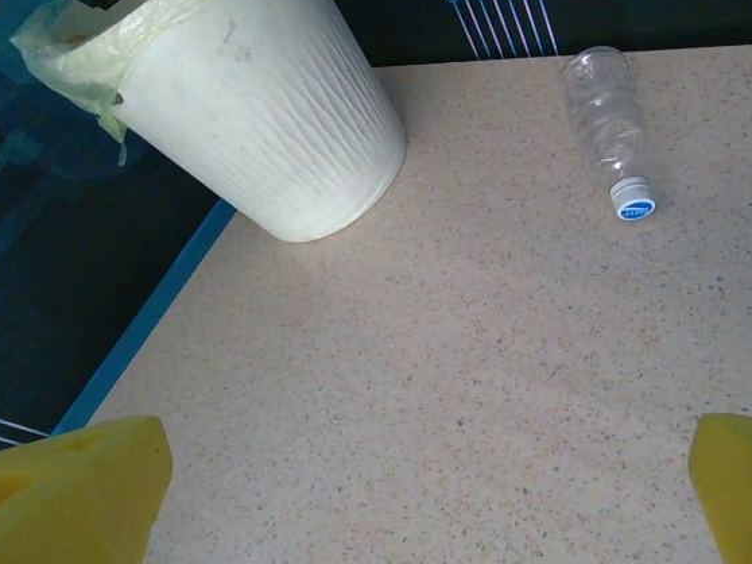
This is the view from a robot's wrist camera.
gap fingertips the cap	0.37 meters.
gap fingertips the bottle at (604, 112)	0.41 meters.
